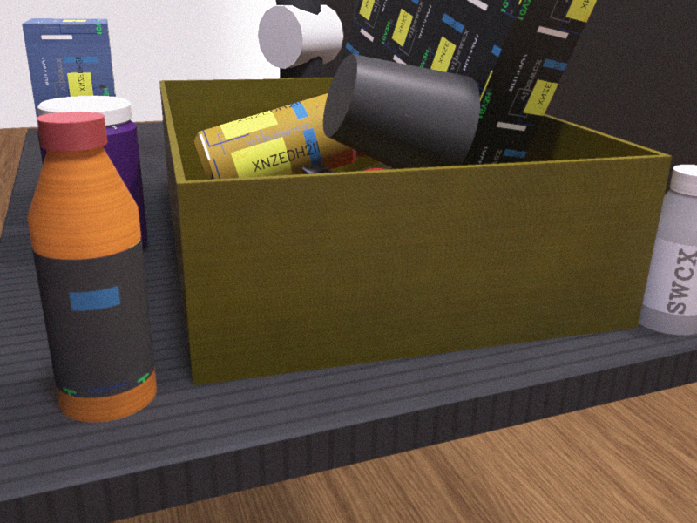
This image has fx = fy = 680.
Check which of the jar at pixel (272,144) and the surface at (523,29) is farther from the camera.
The jar at pixel (272,144).
What's the depth to the surface at (449,315)?
16.6 inches.
Compare the depth of the cup at pixel (402,112) and the bottle at pixel (91,273); which is closer to the camera?
The bottle.
Who's closer to the camera, the surface at (607,328) or the surface at (223,263)?
The surface at (223,263).
What's the depth of the surface at (324,89) in this frame?
29.4 inches.
what's the real distance the surface at (523,29) to the bottle at pixel (91,273)
12.4 inches.
Camera distance of the surface at (209,97)?
28.2 inches.
